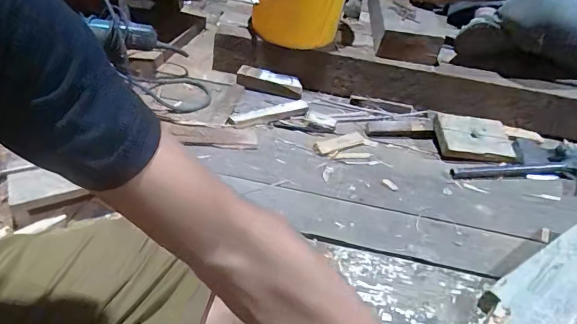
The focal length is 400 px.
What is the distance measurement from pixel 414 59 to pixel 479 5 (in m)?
0.276

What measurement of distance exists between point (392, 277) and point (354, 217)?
12.8 centimetres

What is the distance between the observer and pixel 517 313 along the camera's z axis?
63.9 cm

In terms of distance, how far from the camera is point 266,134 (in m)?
0.907

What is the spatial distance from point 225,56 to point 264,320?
2.969 ft

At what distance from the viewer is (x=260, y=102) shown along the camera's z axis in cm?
99.5

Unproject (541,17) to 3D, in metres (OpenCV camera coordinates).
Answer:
(0.560, -0.323, 0.914)

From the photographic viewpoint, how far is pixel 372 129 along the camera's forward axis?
980 mm

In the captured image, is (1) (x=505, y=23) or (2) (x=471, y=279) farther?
(1) (x=505, y=23)

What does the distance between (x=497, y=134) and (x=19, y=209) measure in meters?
0.983

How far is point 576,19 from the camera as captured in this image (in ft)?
2.999

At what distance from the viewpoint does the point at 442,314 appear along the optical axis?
67.0cm

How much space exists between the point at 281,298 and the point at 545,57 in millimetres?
1048

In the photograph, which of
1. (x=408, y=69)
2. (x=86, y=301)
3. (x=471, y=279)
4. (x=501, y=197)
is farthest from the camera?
(x=408, y=69)

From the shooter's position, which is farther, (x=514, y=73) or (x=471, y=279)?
(x=514, y=73)

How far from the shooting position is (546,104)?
0.994 metres

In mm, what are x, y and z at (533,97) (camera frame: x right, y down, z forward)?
(582, -158, 995)

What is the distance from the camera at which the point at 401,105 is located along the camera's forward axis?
105.6cm

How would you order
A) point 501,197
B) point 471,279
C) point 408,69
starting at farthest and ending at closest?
1. point 408,69
2. point 501,197
3. point 471,279

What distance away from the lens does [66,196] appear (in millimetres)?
613

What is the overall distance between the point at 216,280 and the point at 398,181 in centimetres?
65.6

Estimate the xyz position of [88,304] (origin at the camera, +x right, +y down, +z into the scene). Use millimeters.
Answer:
(-205, 145, 398)

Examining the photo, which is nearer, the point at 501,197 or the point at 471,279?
the point at 471,279
